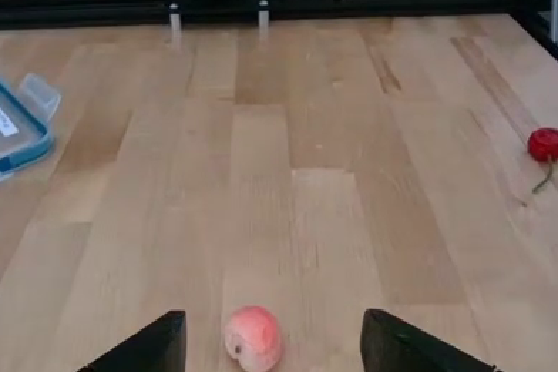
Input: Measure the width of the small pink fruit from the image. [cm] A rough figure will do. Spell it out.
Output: Three centimetres
